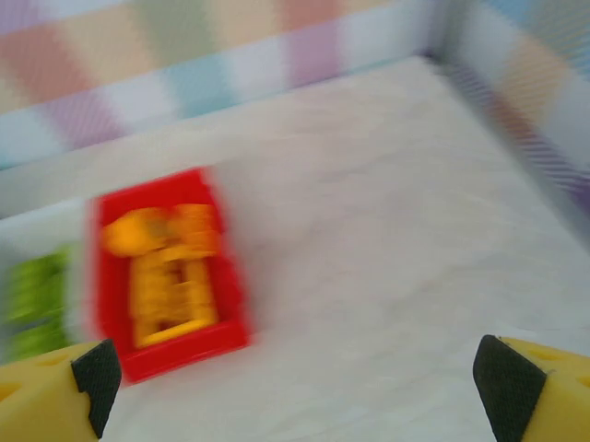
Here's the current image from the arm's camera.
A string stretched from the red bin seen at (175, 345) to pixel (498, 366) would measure 11 in.
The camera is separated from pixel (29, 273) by 15 in.
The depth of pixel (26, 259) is 16 in.
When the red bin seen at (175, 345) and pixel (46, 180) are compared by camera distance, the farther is pixel (46, 180).
